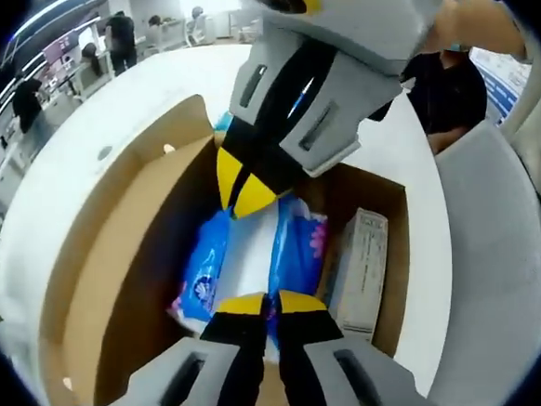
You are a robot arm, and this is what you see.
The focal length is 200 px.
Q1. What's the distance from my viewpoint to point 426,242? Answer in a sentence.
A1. The distance between the lens and point 426,242 is 188 mm.

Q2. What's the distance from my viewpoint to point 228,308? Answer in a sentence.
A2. The distance between the lens and point 228,308 is 80 mm.

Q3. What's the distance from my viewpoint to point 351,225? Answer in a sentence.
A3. The distance between the lens and point 351,225 is 140 mm.

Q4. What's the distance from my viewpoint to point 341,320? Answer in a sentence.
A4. The distance between the lens and point 341,320 is 97 mm.

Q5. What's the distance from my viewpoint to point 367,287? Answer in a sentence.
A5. The distance between the lens and point 367,287 is 106 mm.

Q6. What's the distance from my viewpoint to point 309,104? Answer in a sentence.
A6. The distance between the lens and point 309,104 is 84 mm.

